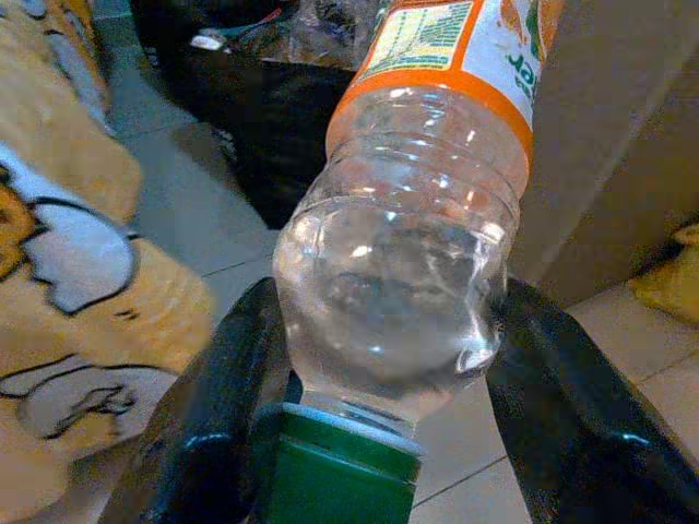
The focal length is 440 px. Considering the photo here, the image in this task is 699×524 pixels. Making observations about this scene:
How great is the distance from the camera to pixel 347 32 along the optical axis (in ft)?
2.82

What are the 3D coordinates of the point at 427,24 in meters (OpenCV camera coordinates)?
(0.021, -0.063, 0.117)

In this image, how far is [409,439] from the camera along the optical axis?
8.5 centimetres

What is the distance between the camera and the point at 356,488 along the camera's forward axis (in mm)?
77

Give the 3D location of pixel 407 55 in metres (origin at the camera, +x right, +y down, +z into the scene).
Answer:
(0.015, -0.053, 0.113)

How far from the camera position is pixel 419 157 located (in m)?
0.10

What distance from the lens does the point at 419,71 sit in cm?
10.8

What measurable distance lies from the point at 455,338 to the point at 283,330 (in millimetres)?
33

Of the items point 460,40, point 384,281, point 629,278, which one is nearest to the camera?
point 384,281

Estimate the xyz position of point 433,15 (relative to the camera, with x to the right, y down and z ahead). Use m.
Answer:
(0.023, -0.066, 0.118)

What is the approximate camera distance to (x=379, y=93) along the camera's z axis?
0.362 ft

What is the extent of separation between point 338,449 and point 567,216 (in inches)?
26.92

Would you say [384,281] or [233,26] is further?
[233,26]

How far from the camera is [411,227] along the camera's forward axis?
0.09 m

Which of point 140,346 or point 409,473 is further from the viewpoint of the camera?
point 140,346

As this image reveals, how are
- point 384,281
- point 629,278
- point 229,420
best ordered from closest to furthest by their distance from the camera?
point 229,420 < point 384,281 < point 629,278

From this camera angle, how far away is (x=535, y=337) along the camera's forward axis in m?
0.07

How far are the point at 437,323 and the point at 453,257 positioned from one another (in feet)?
0.04

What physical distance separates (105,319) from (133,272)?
0.175 ft

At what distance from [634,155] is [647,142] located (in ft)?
0.07

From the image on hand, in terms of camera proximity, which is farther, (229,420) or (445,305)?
(445,305)

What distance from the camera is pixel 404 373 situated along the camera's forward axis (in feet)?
0.28

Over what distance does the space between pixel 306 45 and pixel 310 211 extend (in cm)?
89.6
